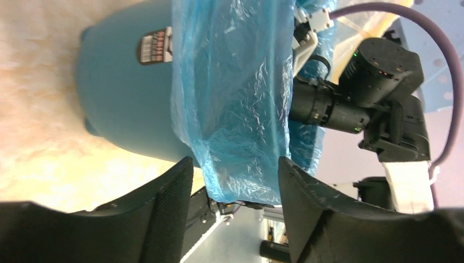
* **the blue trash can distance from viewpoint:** 0.22 m.
